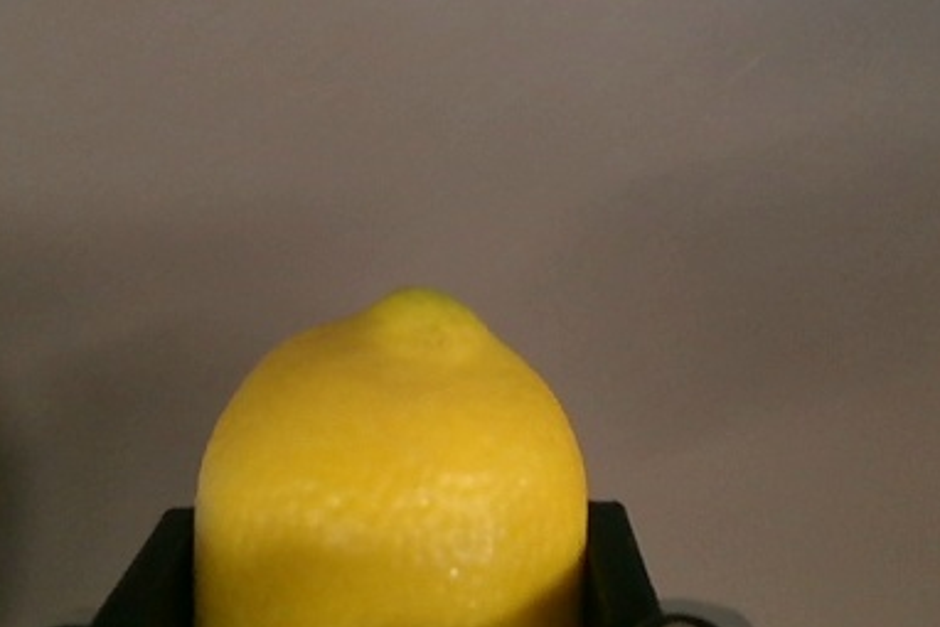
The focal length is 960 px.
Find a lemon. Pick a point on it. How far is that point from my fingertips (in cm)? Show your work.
Where the fingertips would meet: at (393, 544), depth ≈ 16.4 cm
Lemon: at (392, 502), depth ≈ 12.2 cm
Ahead = object depth − fingertip depth = 12.2 − 16.4 = -4.2 cm
Right of the fingertips ≈ 0.3 cm
Down from the fingertips ≈ -2.1 cm
Straight-line distance = √(ahead² + right² + down²) = √((-4.2)² + 0.3² + (-2.1)²) = 4.7 cm
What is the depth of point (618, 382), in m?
0.32
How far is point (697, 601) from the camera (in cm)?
32.9
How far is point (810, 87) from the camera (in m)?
0.31
